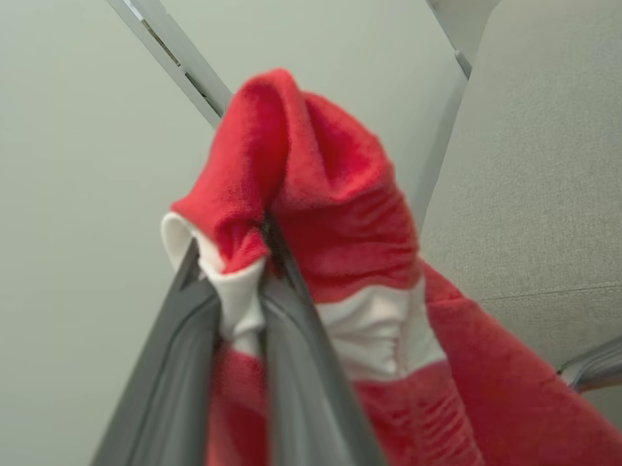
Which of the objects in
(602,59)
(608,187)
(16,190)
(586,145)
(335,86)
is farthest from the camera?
(335,86)

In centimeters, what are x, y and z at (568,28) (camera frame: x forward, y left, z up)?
(84.7, -46.9, 37.8)

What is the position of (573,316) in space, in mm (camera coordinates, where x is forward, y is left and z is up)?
(501, -267, -84)

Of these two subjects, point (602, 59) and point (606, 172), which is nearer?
point (606, 172)

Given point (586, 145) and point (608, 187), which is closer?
point (608, 187)

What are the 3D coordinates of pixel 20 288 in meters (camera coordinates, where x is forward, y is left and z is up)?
(0.448, 0.332, -0.067)

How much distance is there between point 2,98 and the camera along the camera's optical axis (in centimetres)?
44.7

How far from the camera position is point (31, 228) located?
46.5 centimetres

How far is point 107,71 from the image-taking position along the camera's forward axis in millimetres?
567

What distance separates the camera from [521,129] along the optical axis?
0.692 metres

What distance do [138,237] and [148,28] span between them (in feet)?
1.132

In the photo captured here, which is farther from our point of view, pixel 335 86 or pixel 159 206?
pixel 335 86

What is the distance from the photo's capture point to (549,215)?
55.3 cm

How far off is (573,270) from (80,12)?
68.9 centimetres

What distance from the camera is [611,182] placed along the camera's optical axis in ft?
1.733

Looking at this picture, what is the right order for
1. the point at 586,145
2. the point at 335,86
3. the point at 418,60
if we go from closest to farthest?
the point at 586,145 → the point at 335,86 → the point at 418,60

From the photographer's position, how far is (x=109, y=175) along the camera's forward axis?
55.2 centimetres

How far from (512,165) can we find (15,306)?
0.665 metres

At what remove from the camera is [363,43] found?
3.584 ft

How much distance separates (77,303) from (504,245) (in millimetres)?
524

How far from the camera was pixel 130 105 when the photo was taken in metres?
0.591

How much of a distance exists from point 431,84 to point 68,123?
111.9 cm

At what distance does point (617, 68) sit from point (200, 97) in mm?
615
